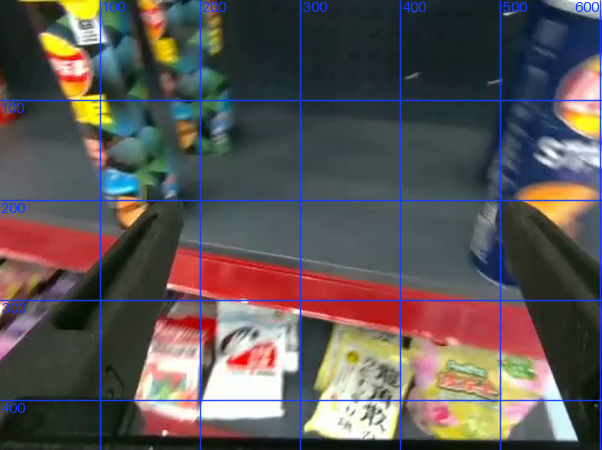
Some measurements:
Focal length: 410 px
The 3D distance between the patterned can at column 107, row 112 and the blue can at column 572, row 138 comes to 302 millimetres.
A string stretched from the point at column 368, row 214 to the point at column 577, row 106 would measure 207 millimetres.
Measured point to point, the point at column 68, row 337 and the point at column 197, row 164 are 432 millimetres apart.
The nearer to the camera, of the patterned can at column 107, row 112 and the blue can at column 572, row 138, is the blue can.
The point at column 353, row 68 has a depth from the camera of 538 millimetres.
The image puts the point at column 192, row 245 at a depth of 377 millimetres.
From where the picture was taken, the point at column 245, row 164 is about 489 millimetres away.
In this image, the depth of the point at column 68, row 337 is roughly 79 millimetres.
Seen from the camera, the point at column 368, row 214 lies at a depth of 404 millimetres.
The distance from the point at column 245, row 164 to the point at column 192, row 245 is 148 millimetres.
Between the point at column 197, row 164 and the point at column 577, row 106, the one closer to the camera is the point at column 577, row 106.
